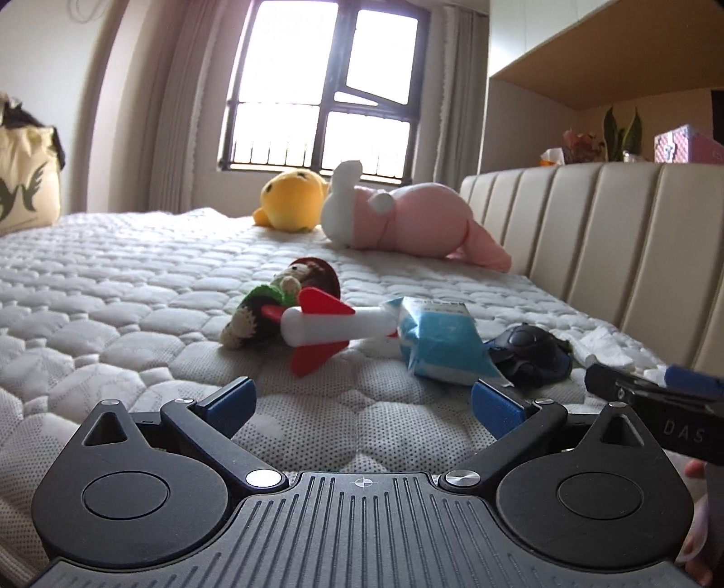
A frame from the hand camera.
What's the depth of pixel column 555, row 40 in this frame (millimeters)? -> 777
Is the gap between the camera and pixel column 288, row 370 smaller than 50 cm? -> yes
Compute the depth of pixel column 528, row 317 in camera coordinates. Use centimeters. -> 47
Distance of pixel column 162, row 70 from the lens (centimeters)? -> 168
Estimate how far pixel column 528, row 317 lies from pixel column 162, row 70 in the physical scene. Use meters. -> 2.65
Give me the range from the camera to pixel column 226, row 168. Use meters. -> 2.13
